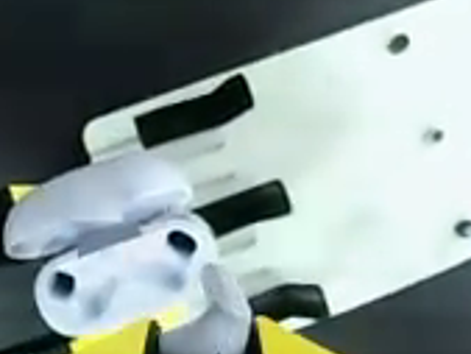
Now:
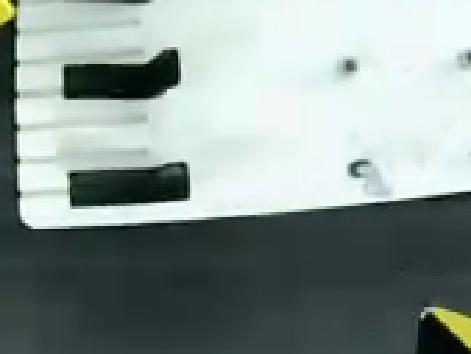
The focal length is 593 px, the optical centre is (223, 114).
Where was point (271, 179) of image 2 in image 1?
[387, 262]
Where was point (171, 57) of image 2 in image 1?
[275, 187]
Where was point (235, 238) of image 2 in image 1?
[367, 322]
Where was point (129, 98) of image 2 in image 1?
[237, 228]
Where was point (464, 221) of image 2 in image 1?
out of view
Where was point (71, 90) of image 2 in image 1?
hidden
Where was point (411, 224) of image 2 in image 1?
out of view
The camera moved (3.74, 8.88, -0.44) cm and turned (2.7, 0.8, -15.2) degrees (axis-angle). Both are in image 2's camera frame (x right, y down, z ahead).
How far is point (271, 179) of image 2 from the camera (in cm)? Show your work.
Match in image 1: (387, 262)
Lens distortion: too large to triangulate
Depth by eye: about 33.7 cm
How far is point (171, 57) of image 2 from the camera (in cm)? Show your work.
Match in image 1: (275, 187)
Lens distortion: small
With the camera's turn undone = (275, 187) rotated by (-2.7, -0.8, 15.2) degrees = (242, 225)
Shift in y = 225 - 57 = 168 px
Pixels from centre = 225 - 114 = 111 px
Depth = (focal length * move down - pixels from centre * move ahead) / shift = (593 * 8.88 - 111 * (-0.44)) / 168 = (5265.84 - (-48.84)) / 168 = 5314.68 / 168 = 31.6 cm
